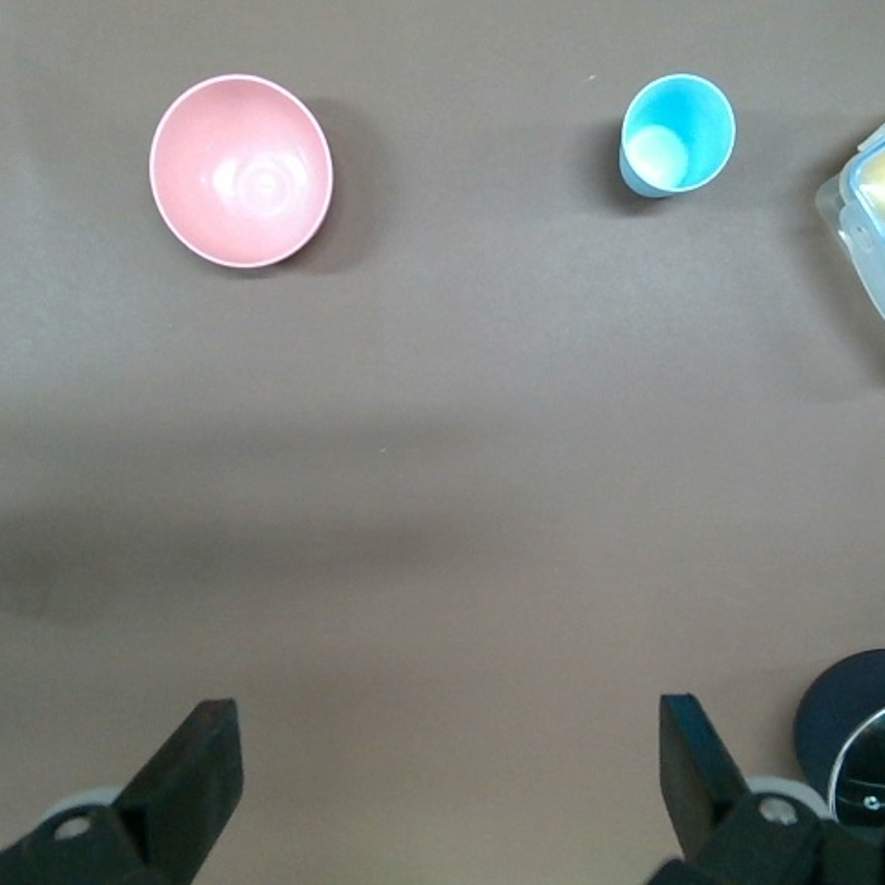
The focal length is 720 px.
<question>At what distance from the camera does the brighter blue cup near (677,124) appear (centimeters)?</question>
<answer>53.7 cm.</answer>
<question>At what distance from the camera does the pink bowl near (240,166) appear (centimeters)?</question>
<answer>55.3 cm.</answer>
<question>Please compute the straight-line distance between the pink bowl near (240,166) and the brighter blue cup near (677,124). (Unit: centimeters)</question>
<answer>33.8 cm.</answer>
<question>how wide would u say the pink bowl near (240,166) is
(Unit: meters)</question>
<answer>0.136 m.</answer>
